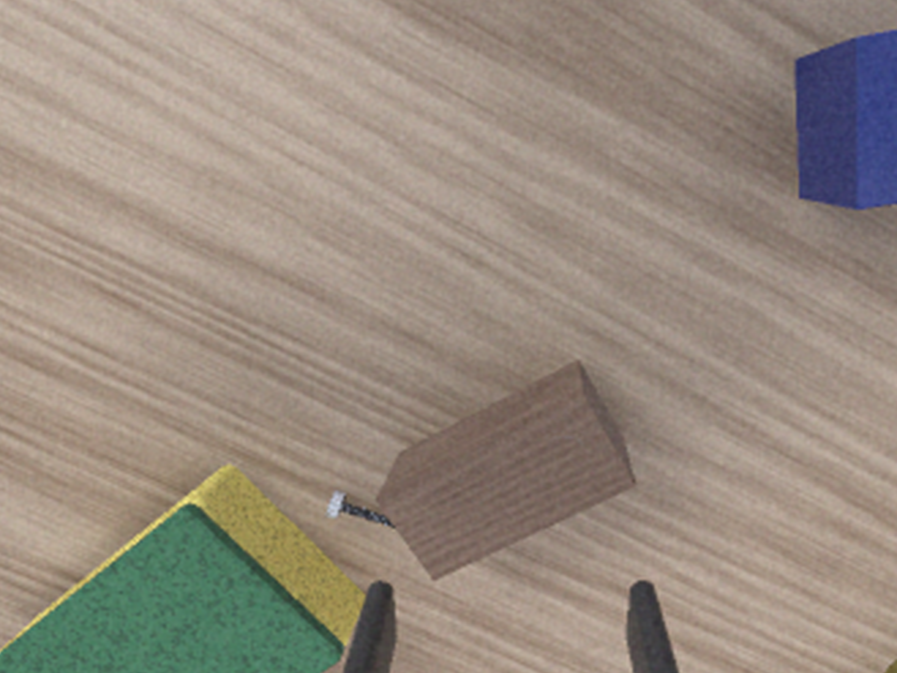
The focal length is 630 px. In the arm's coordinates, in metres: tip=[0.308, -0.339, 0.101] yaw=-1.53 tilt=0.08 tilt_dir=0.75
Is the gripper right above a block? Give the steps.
Block: pixel (505, 472)
Where the gripper would land: (523, 480)
Error right in the image ≈ -0.006 m
Error up in the image ≈ 0.002 m
Image right, in the arm's axes = (cos(yaw), sin(yaw)) = (cos(-1.53), sin(-1.53)) = (0.041, -0.999)
Image up, in the arm's axes = (-sin(yaw), cos(yaw)) = (0.999, 0.041)
Move = error right × image right + error up × image up = -0.006 × (0.041, -0.999) + 0.002 × (0.999, 0.041) = (0.002, 0.006) m
Target = tip + move = (0.308, -0.339) + (0.002, 0.006) = (0.310, -0.333) m
Length of the move = √(0.002² + 0.006²) = 0.006 m
Lined up (within 0.02 m)? 0.006 < 0.02, so yes
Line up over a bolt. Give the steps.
Bolt: pixel (353, 510)
Where the gripper would land: (523, 480)
Error right in the image ≈ -0.060 m
Error up in the image ≈ -0.029 m
Image right, in the arm's axes = (cos(yaw), sin(yaw)) = (cos(-1.53), sin(-1.53)) = (0.041, -0.999)
Image up, in the arm's axes = (-sin(yaw), cos(yaw)) = (0.999, 0.041)
Move = error right × image right + error up × image up = -0.060 × (0.041, -0.999) + (-0.029) × (0.999, 0.041) = (-0.031, 0.059) m
Target = tip + move = (0.308, -0.339) + (-0.031, 0.059) = (0.277, -0.280) m
Length of the move = √((-0.031)² + 0.059²) = 0.067 m
Lined up before the move (within 0.02 m)? 0.067 ≥ 0.02, so no
